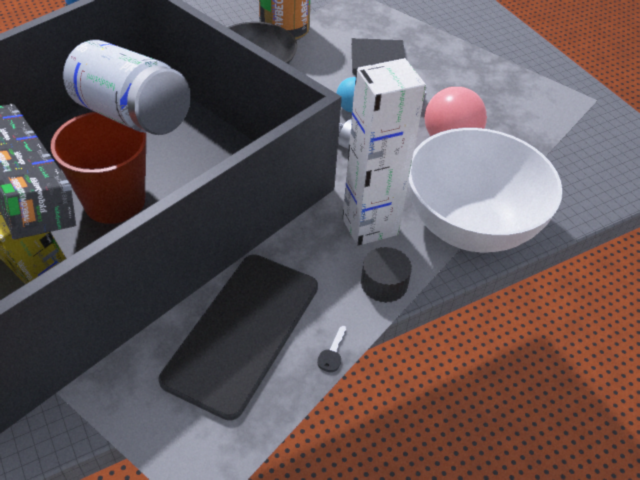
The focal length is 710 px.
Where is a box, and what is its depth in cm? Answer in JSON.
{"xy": [381, 148], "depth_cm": 60.2}
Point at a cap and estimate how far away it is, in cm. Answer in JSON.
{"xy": [385, 274], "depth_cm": 63.5}
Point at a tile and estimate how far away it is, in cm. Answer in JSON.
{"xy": [375, 52], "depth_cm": 89.5}
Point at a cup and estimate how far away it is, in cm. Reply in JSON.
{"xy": [102, 151], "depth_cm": 70.4}
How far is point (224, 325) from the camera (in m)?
0.614
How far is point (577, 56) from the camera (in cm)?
229.6
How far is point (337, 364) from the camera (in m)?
0.598
